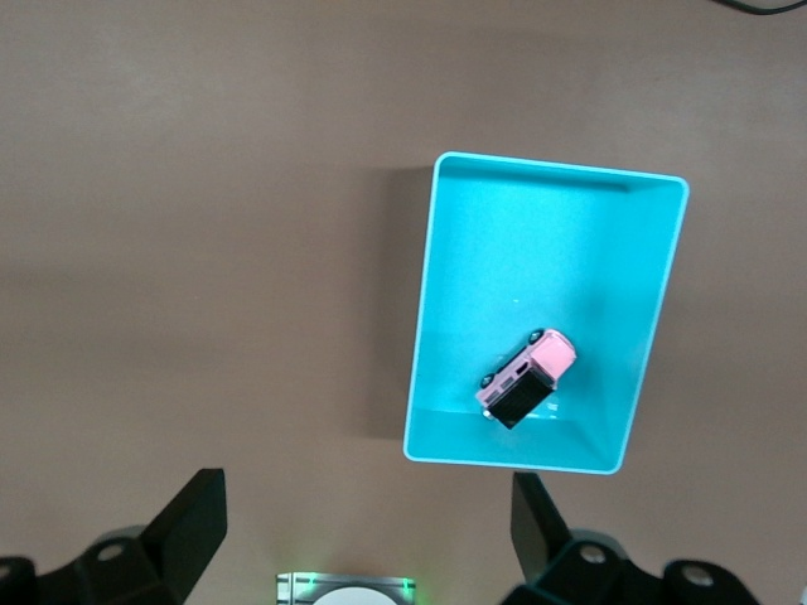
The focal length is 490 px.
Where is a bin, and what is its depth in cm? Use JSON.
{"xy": [541, 238], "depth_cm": 55.6}
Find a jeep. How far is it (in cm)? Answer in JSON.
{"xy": [528, 376], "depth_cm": 54.3}
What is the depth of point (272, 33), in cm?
50.0
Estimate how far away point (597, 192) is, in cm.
54.3
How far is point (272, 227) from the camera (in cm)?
55.0
